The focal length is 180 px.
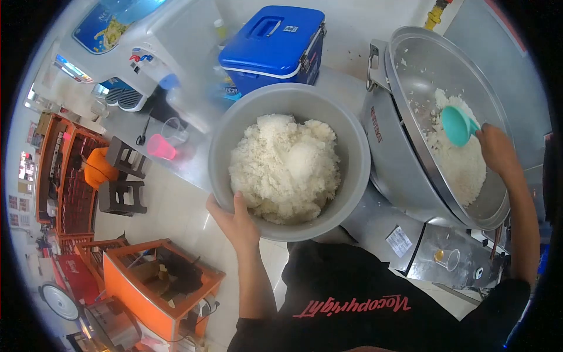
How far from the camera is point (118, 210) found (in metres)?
1.488

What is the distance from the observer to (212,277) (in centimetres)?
124.9

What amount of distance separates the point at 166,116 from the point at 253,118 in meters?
0.608

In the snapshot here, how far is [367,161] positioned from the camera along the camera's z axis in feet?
1.161

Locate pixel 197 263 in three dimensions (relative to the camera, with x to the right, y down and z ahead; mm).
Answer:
(-716, 698, 1295)

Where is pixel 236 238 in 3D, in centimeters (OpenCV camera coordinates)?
(-8.6, 10.9, 32.0)

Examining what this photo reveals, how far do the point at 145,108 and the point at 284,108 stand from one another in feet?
2.579

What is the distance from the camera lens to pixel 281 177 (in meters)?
0.439

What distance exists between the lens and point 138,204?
1.464 metres

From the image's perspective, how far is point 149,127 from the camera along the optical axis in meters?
0.701

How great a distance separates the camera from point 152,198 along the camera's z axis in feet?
4.799

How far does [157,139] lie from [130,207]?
5.283ft

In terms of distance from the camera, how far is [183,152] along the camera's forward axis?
65.7cm

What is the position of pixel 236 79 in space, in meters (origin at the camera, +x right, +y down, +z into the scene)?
(-0.125, -0.281, 0.433)

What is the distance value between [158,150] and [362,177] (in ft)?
2.186

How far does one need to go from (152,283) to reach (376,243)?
1702 millimetres

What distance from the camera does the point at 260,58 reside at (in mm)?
356
